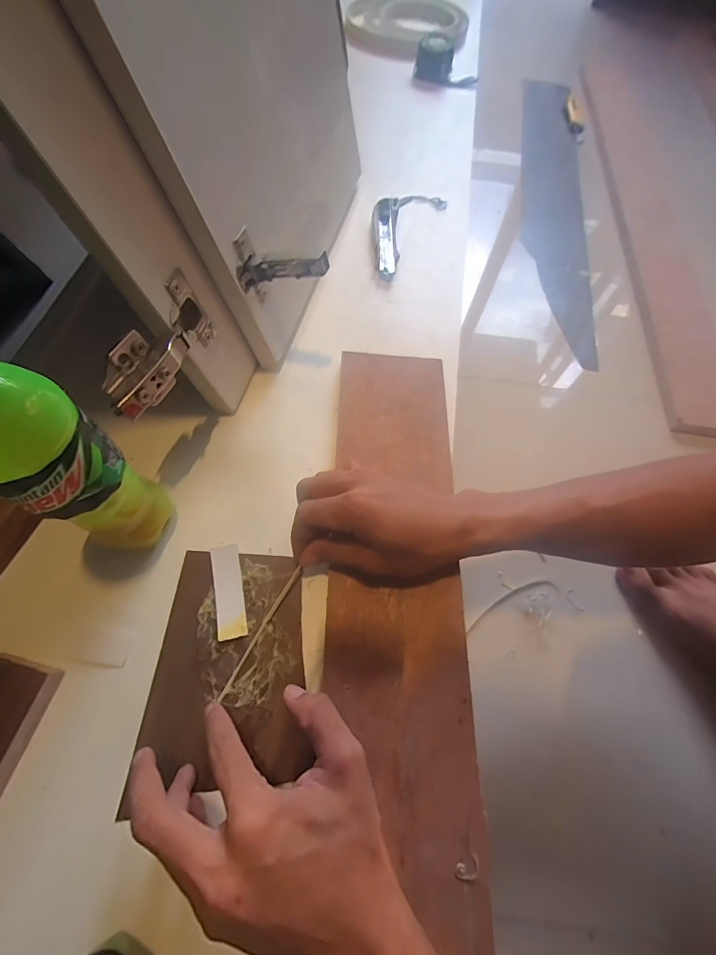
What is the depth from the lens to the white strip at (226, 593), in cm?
32.0
